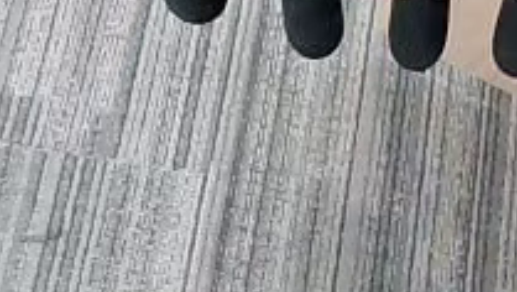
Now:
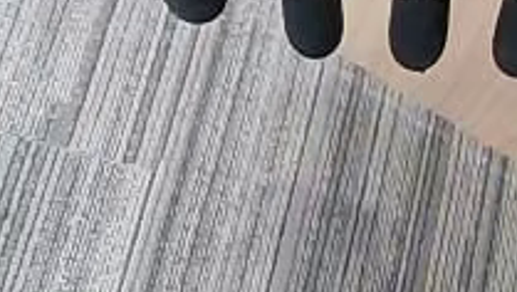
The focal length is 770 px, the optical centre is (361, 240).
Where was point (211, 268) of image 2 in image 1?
[274, 269]
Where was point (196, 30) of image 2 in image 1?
[231, 27]
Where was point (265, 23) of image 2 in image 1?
hidden
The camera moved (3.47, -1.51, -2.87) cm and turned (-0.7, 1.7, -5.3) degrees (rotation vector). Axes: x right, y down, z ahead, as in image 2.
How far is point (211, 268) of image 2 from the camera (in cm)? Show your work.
In image 1: (274, 269)
Lens distortion: small
Without the rotation = (274, 269) rotated by (0.7, -1.7, 5.3) degrees = (249, 250)
Shift in x = 249 - 211 = 38 px
Pixels from centre = 249 - 361 = -112 px
Depth = (focal length · move right - pixels from centre · move ahead) / shift = (770 · 3.47 - (-112) · (-2.87)) / 38 = (2671.9 - 321.44) / 38 = 2350.46 / 38 = 61.9 cm
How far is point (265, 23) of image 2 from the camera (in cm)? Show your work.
In image 1: hidden, so can't triangulate
Depth ≈ 68.3 cm
